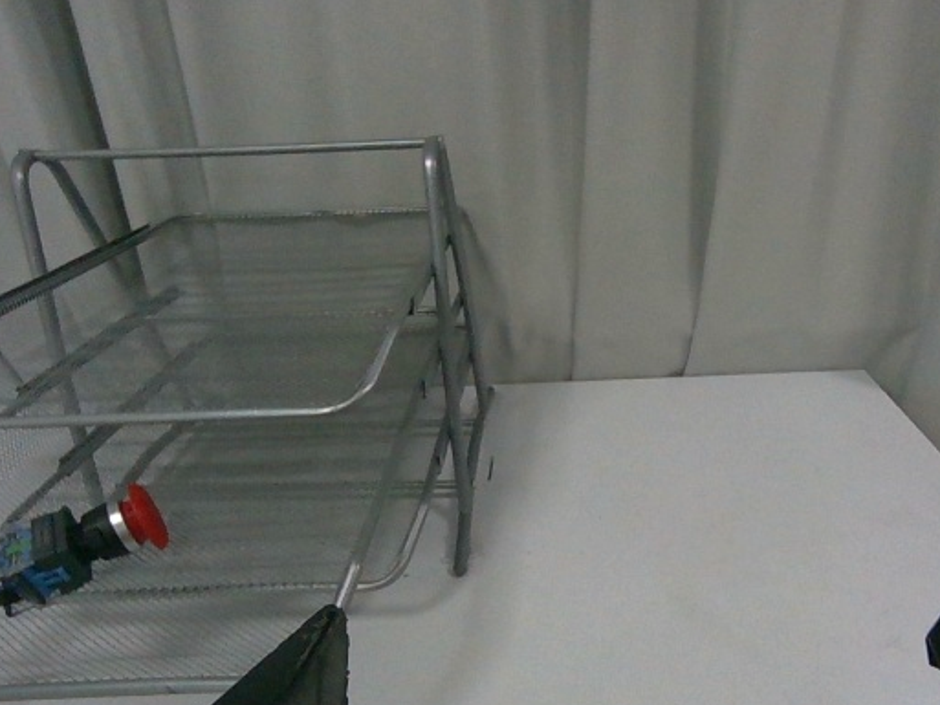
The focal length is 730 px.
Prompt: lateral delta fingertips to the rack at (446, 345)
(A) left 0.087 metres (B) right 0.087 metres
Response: (A)

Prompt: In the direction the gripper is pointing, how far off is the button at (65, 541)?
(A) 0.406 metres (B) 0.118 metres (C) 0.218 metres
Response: (C)

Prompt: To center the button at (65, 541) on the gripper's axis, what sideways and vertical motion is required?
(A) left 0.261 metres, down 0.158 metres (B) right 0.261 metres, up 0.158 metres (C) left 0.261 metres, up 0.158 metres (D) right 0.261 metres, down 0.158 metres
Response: (A)

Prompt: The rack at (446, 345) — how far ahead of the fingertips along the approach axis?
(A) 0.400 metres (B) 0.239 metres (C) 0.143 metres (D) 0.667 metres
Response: (A)

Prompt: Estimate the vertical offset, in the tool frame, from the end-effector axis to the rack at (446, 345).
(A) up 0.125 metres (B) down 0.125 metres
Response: (B)

